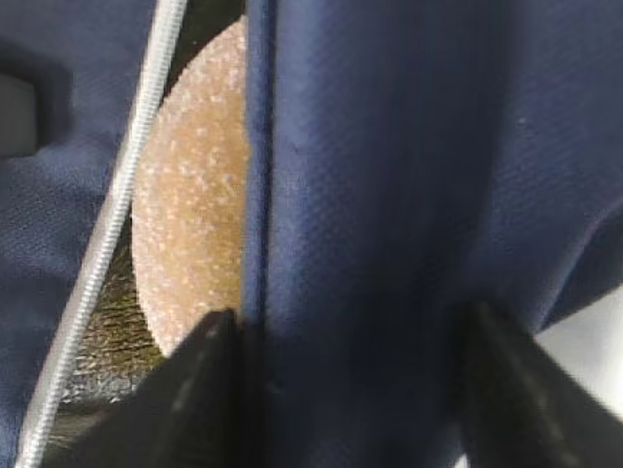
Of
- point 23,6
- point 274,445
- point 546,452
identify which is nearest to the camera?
point 546,452

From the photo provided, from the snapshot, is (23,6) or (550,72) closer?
(550,72)

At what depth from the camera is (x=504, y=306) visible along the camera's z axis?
117 millimetres

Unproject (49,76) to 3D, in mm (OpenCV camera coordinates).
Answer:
(-67, -40, 185)

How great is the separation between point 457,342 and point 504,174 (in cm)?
2.9

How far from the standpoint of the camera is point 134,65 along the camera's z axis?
0.590ft

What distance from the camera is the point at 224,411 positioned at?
0.336 feet

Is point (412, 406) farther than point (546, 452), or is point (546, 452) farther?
point (412, 406)

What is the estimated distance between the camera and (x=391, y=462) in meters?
0.117

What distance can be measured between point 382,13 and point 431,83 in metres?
0.012

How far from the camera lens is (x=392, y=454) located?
0.381ft

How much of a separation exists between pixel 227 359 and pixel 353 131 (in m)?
0.038

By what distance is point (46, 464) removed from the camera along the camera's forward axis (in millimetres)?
78

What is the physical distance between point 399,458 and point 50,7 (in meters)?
0.135

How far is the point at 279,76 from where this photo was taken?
0.091m

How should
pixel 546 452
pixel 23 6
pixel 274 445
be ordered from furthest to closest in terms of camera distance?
pixel 23 6 → pixel 274 445 → pixel 546 452

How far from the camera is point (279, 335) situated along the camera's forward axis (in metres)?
0.101

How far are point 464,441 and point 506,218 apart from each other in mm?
37

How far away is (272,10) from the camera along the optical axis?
89 millimetres

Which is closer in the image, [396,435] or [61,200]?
[396,435]

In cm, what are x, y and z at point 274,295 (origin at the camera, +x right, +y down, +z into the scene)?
(-0.5, 0.9, 9.9)

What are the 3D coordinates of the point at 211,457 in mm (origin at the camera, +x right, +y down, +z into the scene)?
(-13, 30, 97)
